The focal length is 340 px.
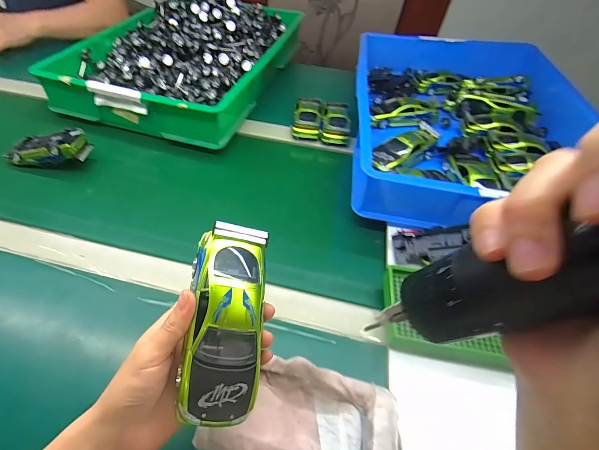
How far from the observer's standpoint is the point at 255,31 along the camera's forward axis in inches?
29.46

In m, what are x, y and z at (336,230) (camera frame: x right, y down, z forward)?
(0.068, 0.010, 0.661)

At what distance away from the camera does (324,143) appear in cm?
62.3

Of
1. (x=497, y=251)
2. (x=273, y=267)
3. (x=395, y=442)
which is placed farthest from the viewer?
(x=273, y=267)

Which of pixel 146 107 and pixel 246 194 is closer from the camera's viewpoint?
pixel 146 107

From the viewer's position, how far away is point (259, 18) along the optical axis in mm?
784

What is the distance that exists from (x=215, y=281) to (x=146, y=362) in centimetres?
6.7

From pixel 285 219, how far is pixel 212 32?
0.448 m

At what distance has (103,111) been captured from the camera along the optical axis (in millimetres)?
565

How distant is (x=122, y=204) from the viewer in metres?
0.585

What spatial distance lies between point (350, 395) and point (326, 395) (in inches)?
0.81

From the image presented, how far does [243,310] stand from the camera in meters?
0.223

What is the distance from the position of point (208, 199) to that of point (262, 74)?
27.0 centimetres

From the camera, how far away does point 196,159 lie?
61.2cm

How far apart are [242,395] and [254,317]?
0.049 meters

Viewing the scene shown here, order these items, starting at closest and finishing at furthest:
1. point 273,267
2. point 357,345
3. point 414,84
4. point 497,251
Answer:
point 497,251 → point 357,345 → point 273,267 → point 414,84

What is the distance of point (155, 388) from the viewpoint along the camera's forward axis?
0.213 meters

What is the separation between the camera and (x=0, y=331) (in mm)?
316

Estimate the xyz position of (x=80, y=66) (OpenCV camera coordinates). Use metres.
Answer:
(-0.424, -0.306, 0.617)

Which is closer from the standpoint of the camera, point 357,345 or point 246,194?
point 357,345

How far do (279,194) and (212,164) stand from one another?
0.139 m

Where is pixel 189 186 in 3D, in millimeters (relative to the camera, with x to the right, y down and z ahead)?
(-208, -74, 627)
